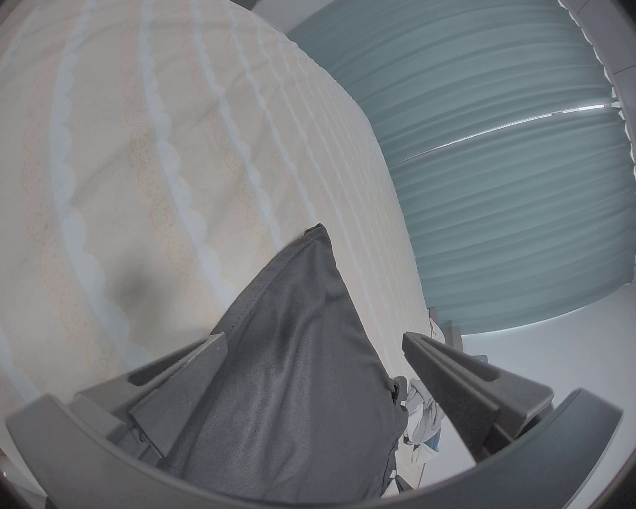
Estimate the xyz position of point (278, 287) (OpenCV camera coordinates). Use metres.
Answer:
(-0.036, 0.031, 0.174)

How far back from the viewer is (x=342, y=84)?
119.2cm

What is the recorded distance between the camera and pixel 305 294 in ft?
0.64

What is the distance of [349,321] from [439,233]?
4.644ft

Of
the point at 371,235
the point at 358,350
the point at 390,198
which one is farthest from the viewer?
the point at 390,198

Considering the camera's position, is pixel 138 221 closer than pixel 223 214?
Yes

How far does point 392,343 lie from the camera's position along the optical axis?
0.45 meters

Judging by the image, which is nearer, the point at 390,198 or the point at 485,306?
the point at 390,198

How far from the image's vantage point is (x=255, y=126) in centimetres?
18.7

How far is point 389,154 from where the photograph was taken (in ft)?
4.21

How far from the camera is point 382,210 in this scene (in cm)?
63.3

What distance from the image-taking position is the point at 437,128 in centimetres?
105.5

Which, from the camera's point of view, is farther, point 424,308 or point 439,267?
point 439,267

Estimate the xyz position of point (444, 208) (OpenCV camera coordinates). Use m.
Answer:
(0.945, -0.330, 1.251)

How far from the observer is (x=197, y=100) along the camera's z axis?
12.7cm

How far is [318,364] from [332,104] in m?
0.62

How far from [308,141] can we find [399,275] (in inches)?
20.52

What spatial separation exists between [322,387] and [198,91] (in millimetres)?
333

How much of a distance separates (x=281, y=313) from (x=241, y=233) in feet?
0.26

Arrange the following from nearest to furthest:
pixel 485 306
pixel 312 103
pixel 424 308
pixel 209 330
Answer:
pixel 209 330, pixel 312 103, pixel 424 308, pixel 485 306

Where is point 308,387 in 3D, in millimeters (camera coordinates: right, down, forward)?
(-9, 135, 174)

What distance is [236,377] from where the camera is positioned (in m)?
0.12

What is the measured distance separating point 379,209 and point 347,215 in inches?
11.55
